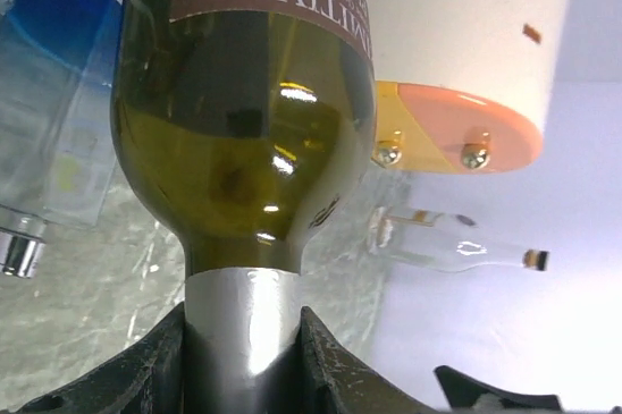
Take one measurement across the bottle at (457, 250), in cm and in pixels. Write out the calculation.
Actual size ≈ 8.4 cm
Opposite edges: (454, 271), (462, 216)
Size in pixels = √((462 - 454)² + (271 - 216)²) = 56 px
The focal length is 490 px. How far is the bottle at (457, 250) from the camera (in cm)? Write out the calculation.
Distance from the camera = focal length · actual size / size in pixels = 490 · 8.4 / 56 = 73.5 cm
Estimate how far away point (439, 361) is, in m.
0.901
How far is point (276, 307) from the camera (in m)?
0.120
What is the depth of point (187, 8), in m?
0.122
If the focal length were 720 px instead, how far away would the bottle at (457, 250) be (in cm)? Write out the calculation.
Distance from the camera = focal length · actual size / size in pixels = 720 · 8.4 / 56 = 108.0 cm
